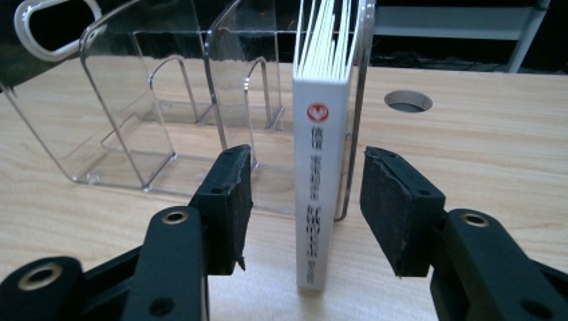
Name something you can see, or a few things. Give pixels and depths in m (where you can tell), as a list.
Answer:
- thin white book (322, 166): 0.107 m
- clear acrylic divider rack (166, 106)

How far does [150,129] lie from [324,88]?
189mm

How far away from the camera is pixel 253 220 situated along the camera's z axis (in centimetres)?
21.4

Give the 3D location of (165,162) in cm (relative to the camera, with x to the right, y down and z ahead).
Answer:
(-10.4, 0.2, 25.6)

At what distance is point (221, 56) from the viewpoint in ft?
0.553

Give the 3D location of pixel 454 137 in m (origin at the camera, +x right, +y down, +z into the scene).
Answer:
(0.159, -0.021, 0.268)

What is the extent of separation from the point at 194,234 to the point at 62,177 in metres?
0.274

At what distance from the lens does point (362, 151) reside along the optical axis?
0.263 metres

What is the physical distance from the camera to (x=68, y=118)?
24.6 centimetres

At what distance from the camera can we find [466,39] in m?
1.699

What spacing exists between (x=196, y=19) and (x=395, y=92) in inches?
9.06

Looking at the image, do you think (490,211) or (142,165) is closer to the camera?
(490,211)

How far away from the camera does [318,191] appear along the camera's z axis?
11.6 centimetres

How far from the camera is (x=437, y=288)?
0.069 meters

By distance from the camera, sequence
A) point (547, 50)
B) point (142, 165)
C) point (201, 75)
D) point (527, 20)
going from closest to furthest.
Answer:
point (142, 165) → point (201, 75) → point (527, 20) → point (547, 50)

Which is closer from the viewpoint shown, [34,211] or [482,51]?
[34,211]

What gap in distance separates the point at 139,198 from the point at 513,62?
1.857m

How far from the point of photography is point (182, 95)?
37.1 centimetres
